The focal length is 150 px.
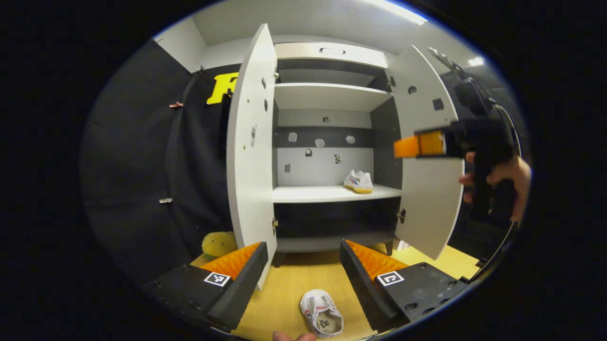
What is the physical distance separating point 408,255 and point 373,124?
75.2 cm

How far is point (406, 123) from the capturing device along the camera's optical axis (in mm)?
426

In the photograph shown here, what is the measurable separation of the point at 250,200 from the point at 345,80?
787 millimetres

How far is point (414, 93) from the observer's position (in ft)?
1.114

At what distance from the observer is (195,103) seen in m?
0.777

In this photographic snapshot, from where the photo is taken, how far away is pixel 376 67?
1.554 feet

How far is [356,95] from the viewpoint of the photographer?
540mm

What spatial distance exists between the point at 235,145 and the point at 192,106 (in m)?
1.015

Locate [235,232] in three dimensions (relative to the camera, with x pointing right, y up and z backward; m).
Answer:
(-0.107, -0.110, -0.207)

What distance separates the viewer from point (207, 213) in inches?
30.20

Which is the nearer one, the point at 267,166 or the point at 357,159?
the point at 267,166

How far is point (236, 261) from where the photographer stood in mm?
99

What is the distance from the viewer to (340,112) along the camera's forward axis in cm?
72.3

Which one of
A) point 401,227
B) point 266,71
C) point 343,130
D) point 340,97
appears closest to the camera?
point 266,71

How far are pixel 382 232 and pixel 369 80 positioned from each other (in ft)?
2.726

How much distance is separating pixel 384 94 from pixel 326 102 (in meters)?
0.269

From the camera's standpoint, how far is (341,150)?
0.733 metres

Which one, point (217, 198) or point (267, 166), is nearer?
point (267, 166)

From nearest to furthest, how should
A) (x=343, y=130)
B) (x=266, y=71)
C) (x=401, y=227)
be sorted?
(x=266, y=71)
(x=401, y=227)
(x=343, y=130)

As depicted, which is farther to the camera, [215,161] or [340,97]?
[215,161]

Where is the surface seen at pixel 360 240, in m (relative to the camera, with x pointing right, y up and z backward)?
(0.207, -0.285, -0.466)

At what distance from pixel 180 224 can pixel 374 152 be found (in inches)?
49.31

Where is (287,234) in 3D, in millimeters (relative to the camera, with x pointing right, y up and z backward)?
(-62, -281, -543)
